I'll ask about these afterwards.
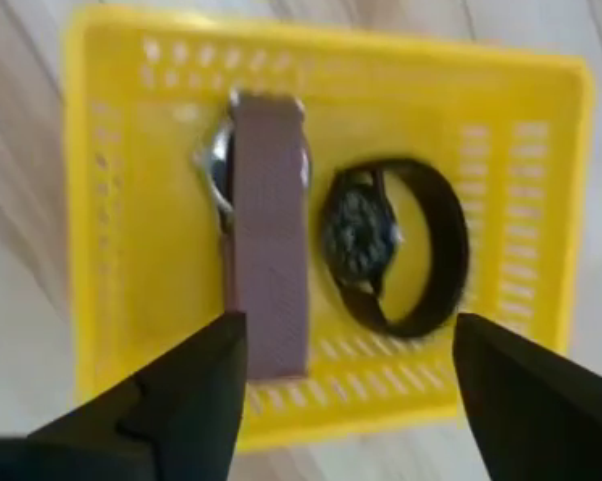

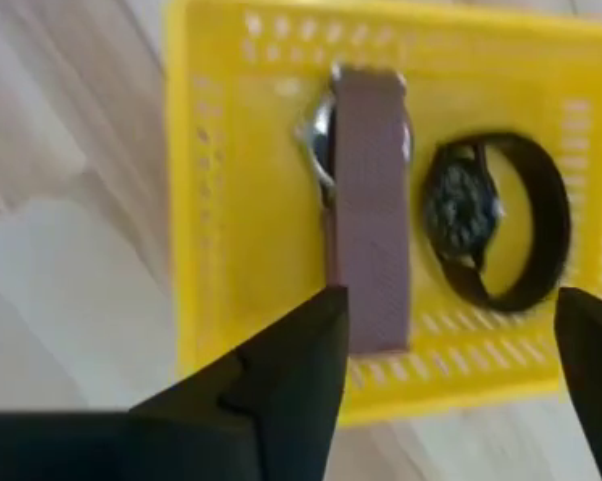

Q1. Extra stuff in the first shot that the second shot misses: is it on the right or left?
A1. right

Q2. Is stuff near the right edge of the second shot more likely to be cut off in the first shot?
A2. no

